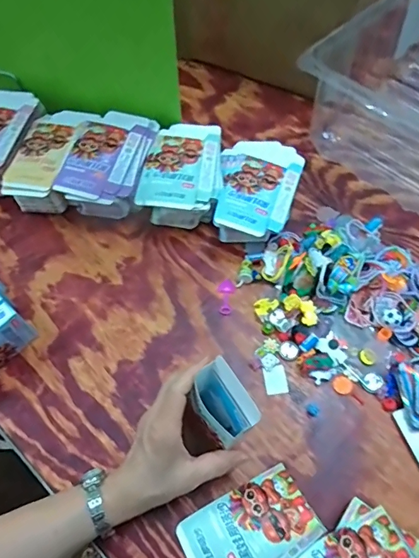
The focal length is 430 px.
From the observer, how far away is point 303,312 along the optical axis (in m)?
0.508

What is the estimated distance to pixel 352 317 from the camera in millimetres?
513

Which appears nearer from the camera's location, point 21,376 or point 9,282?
point 21,376

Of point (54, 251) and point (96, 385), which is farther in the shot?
point (54, 251)

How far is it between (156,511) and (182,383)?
142 millimetres

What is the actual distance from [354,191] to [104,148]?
0.361 meters

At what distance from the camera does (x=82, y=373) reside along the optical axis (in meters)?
0.491

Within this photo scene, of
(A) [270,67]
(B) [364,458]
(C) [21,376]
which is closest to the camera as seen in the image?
(B) [364,458]

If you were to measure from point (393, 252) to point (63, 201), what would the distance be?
447 mm

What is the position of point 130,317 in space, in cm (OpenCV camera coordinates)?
(-9.7, 4.8, 52.5)

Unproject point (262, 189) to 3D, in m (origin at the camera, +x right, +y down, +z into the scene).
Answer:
(0.068, -0.116, 0.553)

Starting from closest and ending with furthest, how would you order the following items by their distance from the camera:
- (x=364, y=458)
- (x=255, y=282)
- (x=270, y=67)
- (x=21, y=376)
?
(x=364, y=458)
(x=21, y=376)
(x=255, y=282)
(x=270, y=67)

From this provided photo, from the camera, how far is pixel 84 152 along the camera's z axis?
56.8 cm

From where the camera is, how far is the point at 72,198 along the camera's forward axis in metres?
0.553

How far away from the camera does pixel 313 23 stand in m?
0.663

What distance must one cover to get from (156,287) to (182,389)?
7.21 inches

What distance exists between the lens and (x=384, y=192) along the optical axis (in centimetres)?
62.8

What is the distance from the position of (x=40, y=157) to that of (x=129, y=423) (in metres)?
0.370

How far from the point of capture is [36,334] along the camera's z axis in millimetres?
515

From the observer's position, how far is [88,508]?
14.50 inches

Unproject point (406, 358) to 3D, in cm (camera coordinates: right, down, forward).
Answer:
(22.7, 9.2, 49.0)

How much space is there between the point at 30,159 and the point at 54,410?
33.3 centimetres
